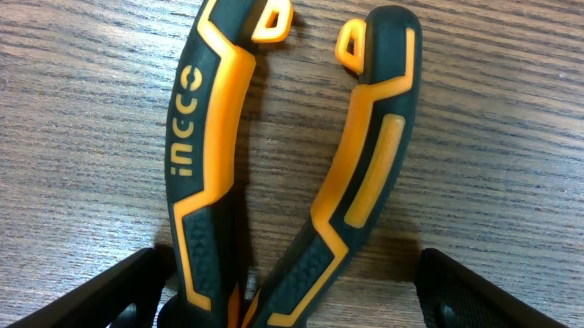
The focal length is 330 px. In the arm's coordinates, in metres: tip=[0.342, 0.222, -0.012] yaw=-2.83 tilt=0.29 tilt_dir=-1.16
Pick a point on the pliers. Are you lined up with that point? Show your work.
Pliers: at (245, 14)
Going straight down, the gripper lands at: (287, 263)
Gap right in the image ≈ -0.010 m
Gap up in the image ≈ 0.065 m
Image right, in the arm's axes = (cos(yaw), sin(yaw)) = (cos(-2.83), sin(-2.83)) = (-0.952, -0.307)
Image up, in the arm's axes = (-sin(yaw), cos(yaw)) = (0.307, -0.952)
Move = gap right × image right + gap up × image up = -0.010 × (-0.952, -0.307) + 0.065 × (0.307, -0.952) = (0.029, -0.059) m
Target = tip + move = (0.342, 0.222) + (0.029, -0.059) = (0.371, 0.163) m
Length of the move = √(0.029² + (-0.059)²) = 0.066 m
Lined up (within 0.02 m)? 0.066 ≥ 0.02, so no
